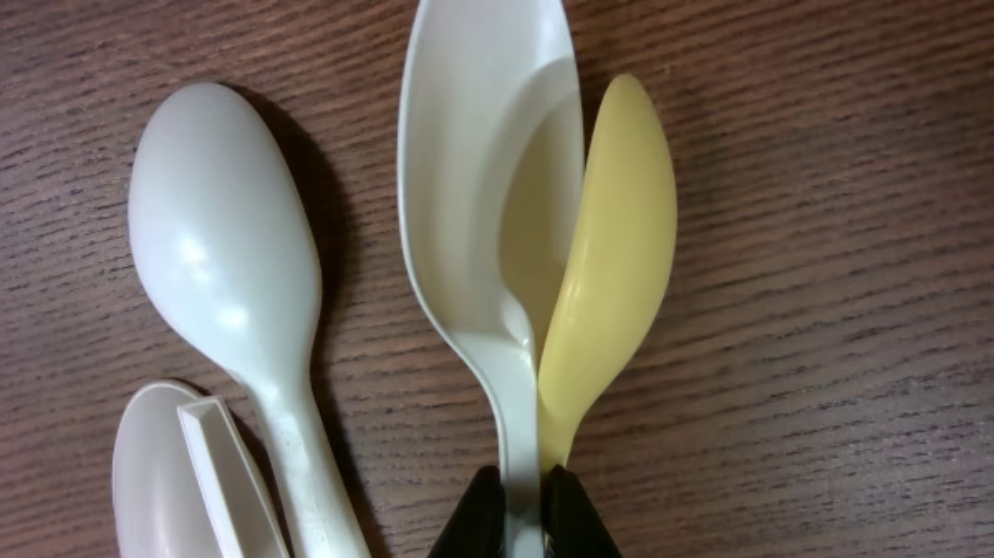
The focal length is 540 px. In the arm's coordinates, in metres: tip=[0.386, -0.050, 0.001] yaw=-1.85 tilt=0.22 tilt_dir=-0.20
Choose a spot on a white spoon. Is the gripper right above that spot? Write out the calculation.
White spoon: at (219, 226)
Spot straight below the gripper: (526, 451)
Error right in the picture ≈ -0.053 m
Error up in the picture ≈ 0.046 m
Picture right, in the arm's axes = (cos(yaw), sin(yaw)) = (cos(-1.85), sin(-1.85)) = (-0.276, -0.961)
Picture up, in the arm's axes = (-sin(yaw), cos(yaw)) = (0.961, -0.276)
Move = error right × picture right + error up × picture up = -0.053 × (-0.276, -0.961) + 0.046 × (0.961, -0.276) = (0.059, 0.038) m
Target = tip + move = (0.386, -0.050) + (0.059, 0.038) = (0.445, -0.012) m
Distance to move = √(0.059² + 0.038²) = 0.070 m
Lined up (within 0.02 m)? 0.070 ≥ 0.02, so no
